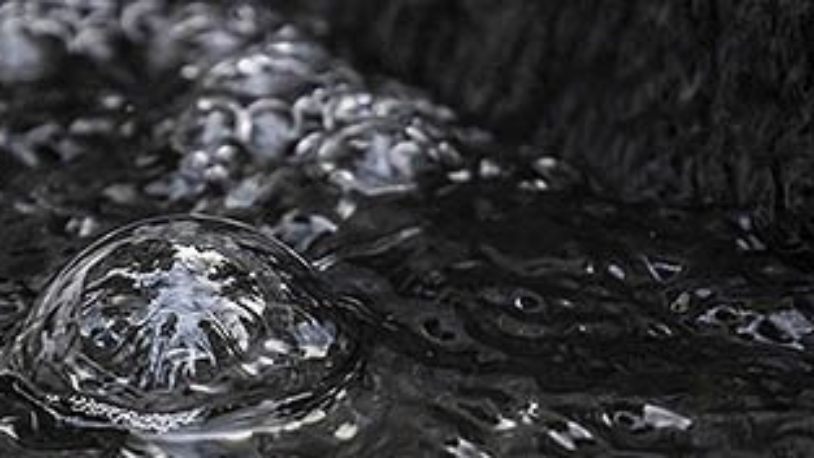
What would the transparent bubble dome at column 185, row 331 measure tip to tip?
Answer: Estimated 1.3 in.
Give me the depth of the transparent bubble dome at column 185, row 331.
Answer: Around 12.2 in.
